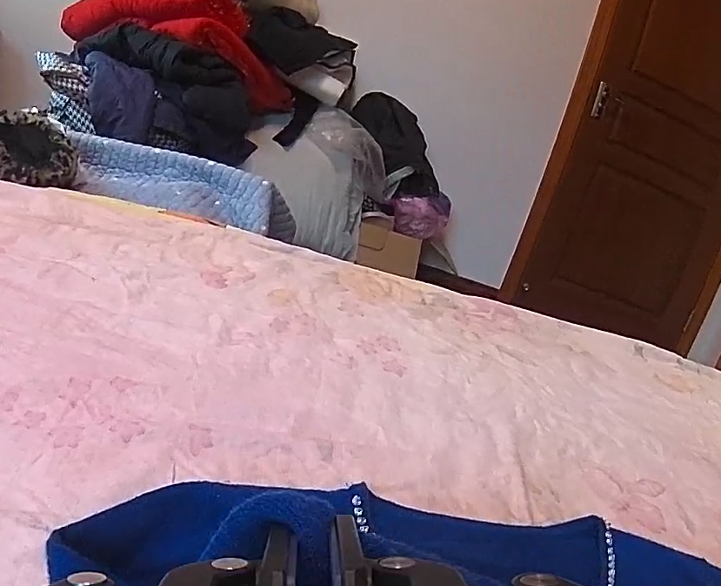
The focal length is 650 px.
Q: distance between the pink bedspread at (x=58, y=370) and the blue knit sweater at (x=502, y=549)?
1.0 ft

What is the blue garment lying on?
It is lying on the bed.

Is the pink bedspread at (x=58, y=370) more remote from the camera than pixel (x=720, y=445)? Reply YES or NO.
NO

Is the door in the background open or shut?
The door is shut.

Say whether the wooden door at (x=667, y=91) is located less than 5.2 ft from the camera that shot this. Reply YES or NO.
NO

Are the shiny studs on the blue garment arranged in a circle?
No, the shiny studs run in straight lines.

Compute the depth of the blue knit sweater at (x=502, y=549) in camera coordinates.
1.2 ft

